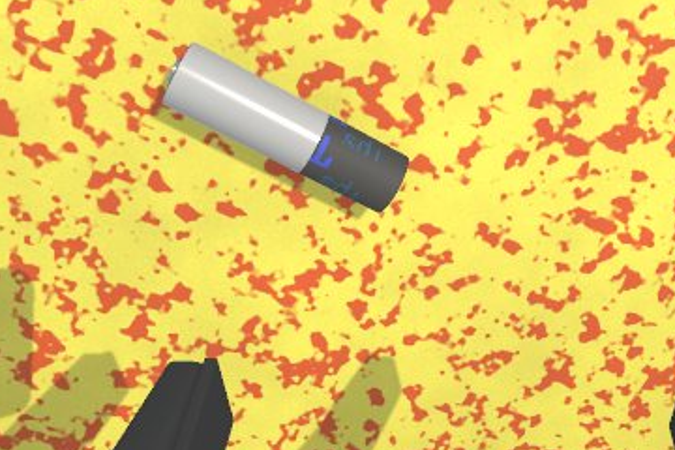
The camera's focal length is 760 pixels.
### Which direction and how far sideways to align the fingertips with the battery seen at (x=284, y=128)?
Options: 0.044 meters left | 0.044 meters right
0.044 meters left

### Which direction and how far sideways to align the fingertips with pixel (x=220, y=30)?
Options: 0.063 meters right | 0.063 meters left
0.063 meters left

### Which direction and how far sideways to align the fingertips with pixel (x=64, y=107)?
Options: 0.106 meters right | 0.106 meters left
0.106 meters left

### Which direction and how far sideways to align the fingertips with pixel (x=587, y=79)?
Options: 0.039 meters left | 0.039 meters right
0.039 meters right

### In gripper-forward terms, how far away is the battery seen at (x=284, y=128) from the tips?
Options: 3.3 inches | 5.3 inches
3.3 inches

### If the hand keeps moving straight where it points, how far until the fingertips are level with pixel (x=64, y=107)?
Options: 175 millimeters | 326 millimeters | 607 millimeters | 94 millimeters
94 millimeters

